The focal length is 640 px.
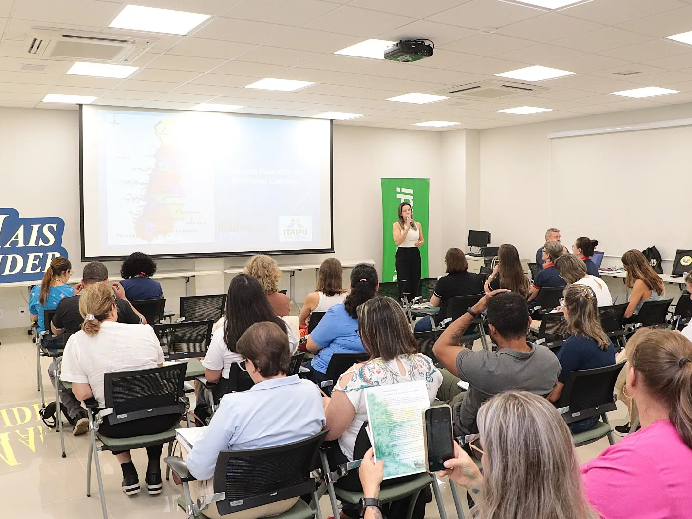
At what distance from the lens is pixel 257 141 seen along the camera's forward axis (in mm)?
9913

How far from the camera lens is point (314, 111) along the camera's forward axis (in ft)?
31.4

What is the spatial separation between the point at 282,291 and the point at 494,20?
9.29 ft

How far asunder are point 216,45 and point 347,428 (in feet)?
12.9

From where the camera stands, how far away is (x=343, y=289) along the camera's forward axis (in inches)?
210

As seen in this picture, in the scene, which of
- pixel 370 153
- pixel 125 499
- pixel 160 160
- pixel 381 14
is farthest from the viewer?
pixel 370 153

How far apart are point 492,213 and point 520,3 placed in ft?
26.4

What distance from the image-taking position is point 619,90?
7.90 meters

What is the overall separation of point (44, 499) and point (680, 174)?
8.89 m

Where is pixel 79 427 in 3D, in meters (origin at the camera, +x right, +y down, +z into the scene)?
(-1.98, 1.25, 4.75)

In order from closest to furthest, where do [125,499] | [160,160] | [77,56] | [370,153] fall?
[125,499], [77,56], [160,160], [370,153]

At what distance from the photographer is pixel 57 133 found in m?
9.06

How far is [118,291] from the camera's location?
16.7 ft

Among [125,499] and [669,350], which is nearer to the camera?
[669,350]

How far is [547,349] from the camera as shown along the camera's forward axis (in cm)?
303

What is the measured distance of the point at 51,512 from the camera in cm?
360

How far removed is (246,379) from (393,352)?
1242 mm

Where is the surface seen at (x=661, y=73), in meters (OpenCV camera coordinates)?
(3.38, -1.99, 6.85)

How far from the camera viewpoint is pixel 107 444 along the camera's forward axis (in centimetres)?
337

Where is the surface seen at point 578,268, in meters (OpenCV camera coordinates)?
(2.11, 0.08, 5.81)

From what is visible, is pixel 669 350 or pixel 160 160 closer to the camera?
pixel 669 350

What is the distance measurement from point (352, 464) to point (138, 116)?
759cm

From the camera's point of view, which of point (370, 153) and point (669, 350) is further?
point (370, 153)
